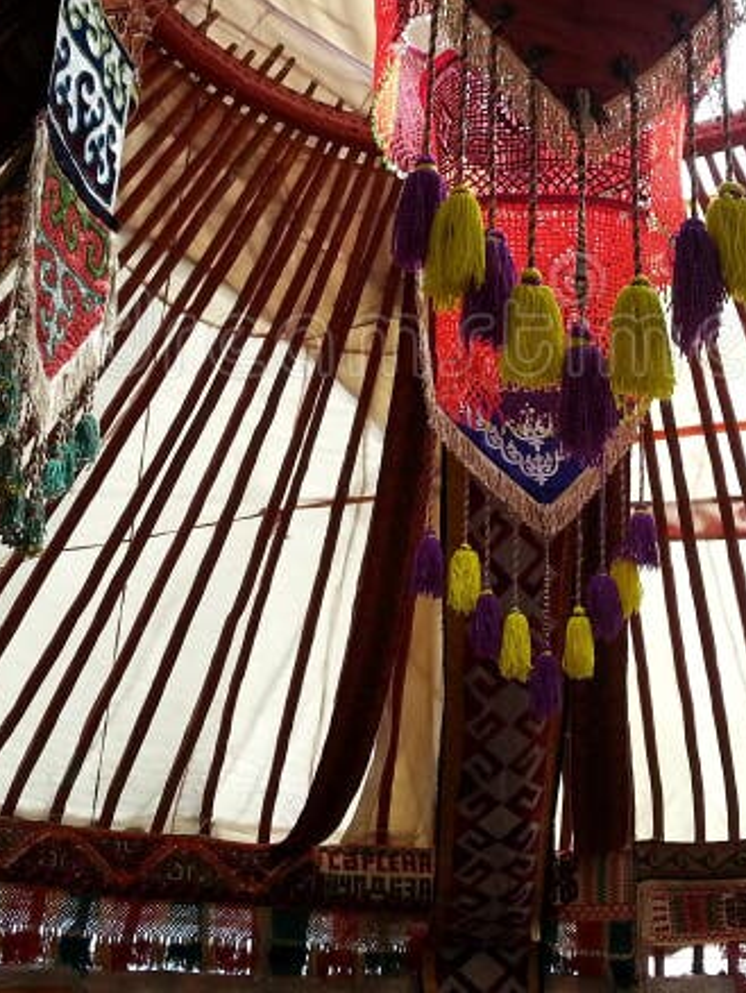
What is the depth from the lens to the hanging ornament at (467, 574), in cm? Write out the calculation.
Edge pixels: (466, 543), (466, 614)
Actual span parallel to the image plane ≈ 17.9 cm
Apparent span = 614 - 543 = 71 px
Focal length ≈ 1660 px
Distance = focal length * actual span / apparent span = 1660 * 17.9 / 71 = 418.5 cm
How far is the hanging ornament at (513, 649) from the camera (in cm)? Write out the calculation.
Edge pixels: (518, 609), (513, 681)
Actual span parallel to the image plane ≈ 18.4 cm
Apparent span = sqrt((518 - 513)^2 + (681 - 609)^2) = 72 px
Distance = focal length * actual span / apparent span = 1660 * 18.4 / 72 = 424.2 cm
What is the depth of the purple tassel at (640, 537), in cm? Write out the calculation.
Edge pixels: (641, 508), (641, 566)
Actual span parallel to the image plane ≈ 15.5 cm
Apparent span = 566 - 508 = 58 px
Distance = focal length * actual span / apparent span = 1660 * 15.5 / 58 = 443.6 cm
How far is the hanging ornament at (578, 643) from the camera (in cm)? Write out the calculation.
Edge pixels: (579, 606), (579, 681)
Actual span parallel to the image plane ≈ 19.6 cm
Apparent span = 681 - 606 = 75 px
Distance = focal length * actual span / apparent span = 1660 * 19.6 / 75 = 433.8 cm
